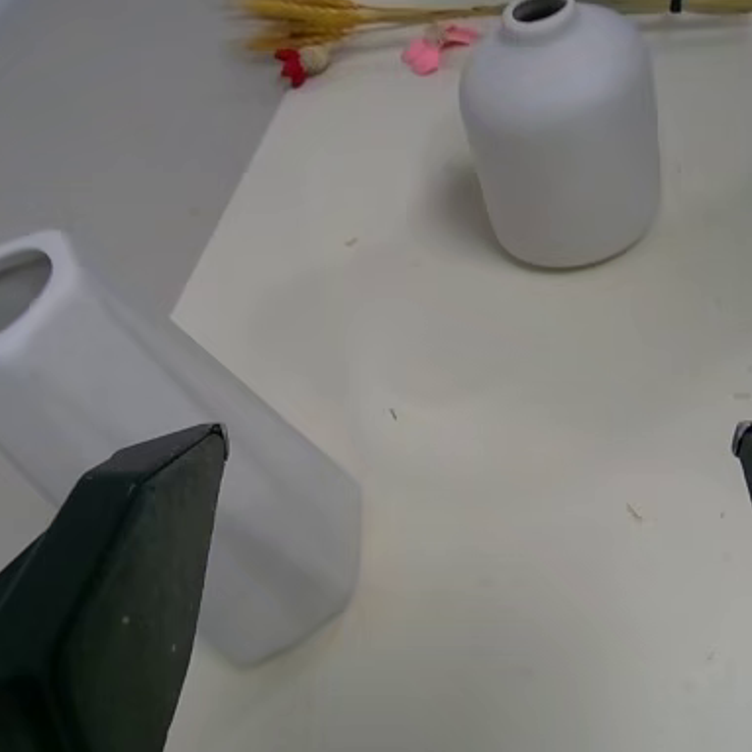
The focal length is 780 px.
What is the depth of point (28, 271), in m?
0.184
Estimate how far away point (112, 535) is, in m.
0.070
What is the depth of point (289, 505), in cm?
24.0
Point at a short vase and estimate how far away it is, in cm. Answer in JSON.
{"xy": [558, 128], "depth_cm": 26.8}
